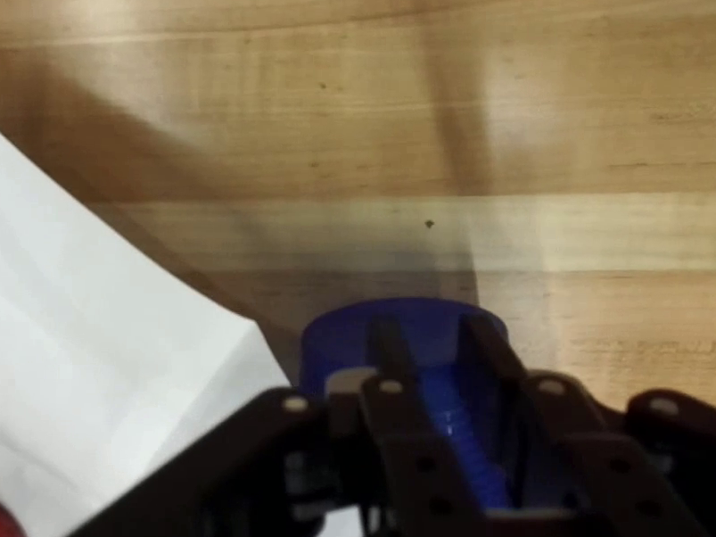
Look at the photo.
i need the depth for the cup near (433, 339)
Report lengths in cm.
19.7 centimeters
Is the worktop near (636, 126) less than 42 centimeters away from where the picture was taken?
yes
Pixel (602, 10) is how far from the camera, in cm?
19.7 centimeters
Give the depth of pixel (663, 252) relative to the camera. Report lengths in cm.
22.2 centimeters
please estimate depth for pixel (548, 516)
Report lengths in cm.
9.6 centimeters
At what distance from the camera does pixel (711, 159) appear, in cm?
21.1 centimeters
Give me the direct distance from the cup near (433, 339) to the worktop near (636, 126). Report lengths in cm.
9.1 centimeters
